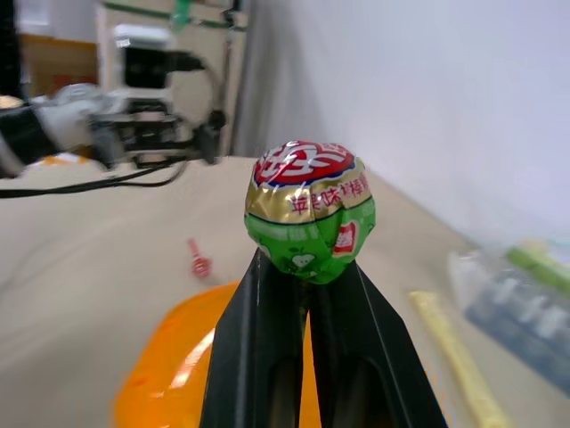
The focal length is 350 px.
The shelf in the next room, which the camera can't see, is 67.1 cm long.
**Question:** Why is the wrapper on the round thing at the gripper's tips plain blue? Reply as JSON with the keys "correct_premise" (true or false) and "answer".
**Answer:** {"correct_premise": false, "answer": "The wrapper isn't plain blue; it is red, gold and green with white printing."}

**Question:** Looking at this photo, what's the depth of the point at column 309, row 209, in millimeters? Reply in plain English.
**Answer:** Relative to the camera, the point at column 309, row 209 sits at a depth of 63 mm.

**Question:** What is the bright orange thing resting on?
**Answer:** The pale tabletop

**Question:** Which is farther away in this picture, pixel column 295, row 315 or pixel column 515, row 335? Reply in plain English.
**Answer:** As for pixel column 295, row 315 and pixel column 515, row 335, the farther away is pixel column 515, row 335.

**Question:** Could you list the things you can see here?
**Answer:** Wrapped round candy, dark gripper fingers, orange object, small red object, yellow stick-like object, clear plastic packaging, robot arm, cable, table, wall

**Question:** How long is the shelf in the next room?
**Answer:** 67.1 cm

